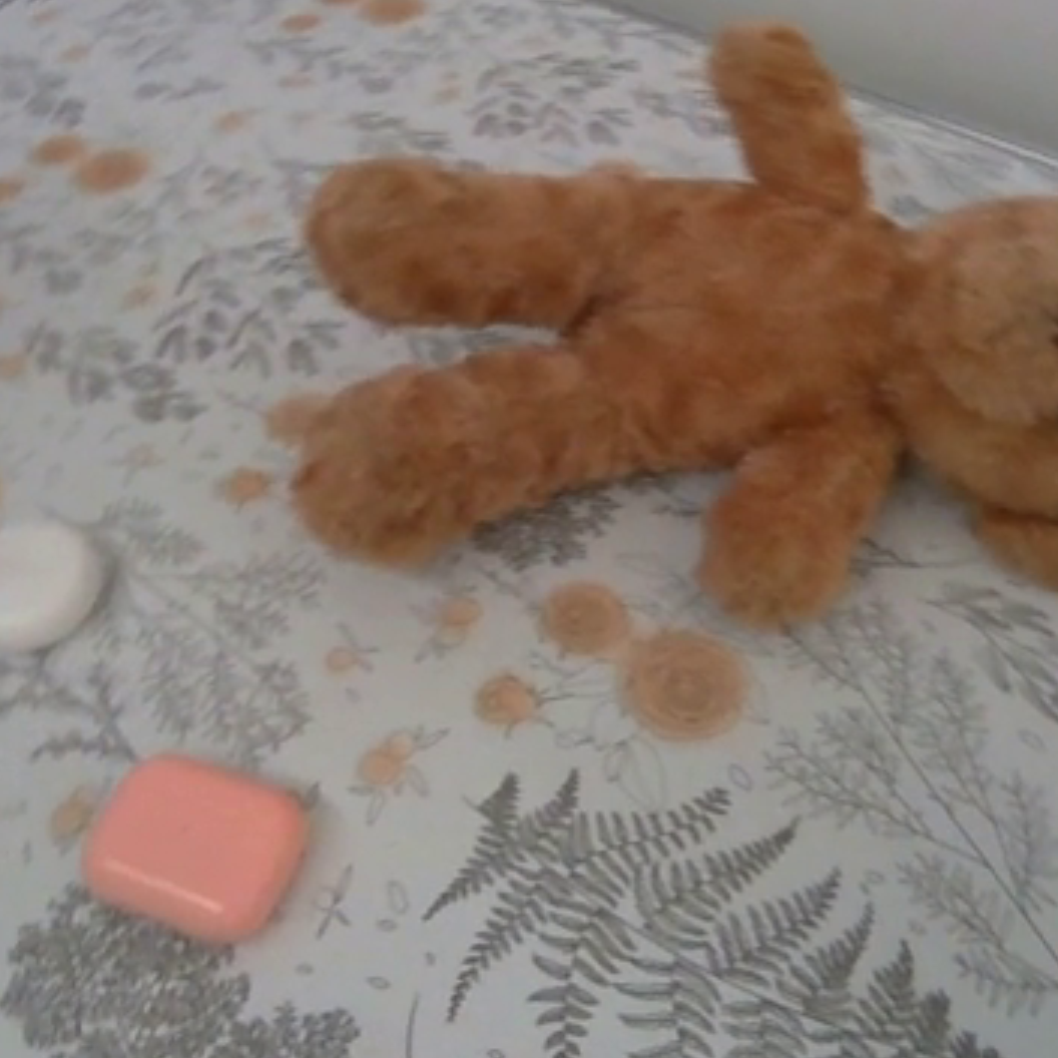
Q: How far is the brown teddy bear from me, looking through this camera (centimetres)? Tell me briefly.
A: 39.2 cm from the camera.
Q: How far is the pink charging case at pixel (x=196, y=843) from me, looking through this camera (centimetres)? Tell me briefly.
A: 33.1 cm from the camera.
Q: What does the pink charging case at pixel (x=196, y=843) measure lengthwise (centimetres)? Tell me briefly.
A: Approximately 6.0 cm.
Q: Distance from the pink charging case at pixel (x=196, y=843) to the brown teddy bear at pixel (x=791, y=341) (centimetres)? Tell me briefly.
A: ~23.7 cm
